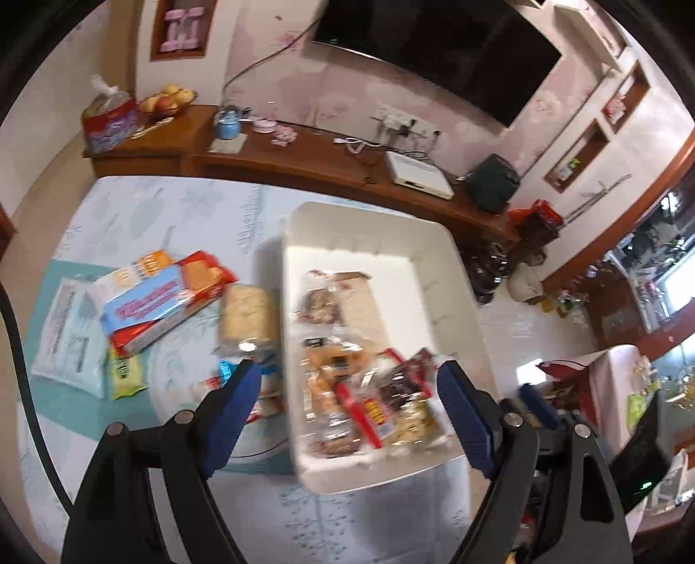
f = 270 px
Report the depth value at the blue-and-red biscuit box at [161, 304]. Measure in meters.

about 0.228 m

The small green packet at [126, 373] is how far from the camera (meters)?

about 0.205 m

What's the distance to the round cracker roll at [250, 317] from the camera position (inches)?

about 10.9 in

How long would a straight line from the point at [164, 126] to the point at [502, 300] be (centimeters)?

about 206.4 cm

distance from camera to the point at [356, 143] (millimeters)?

about 1163 mm

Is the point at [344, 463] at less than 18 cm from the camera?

no

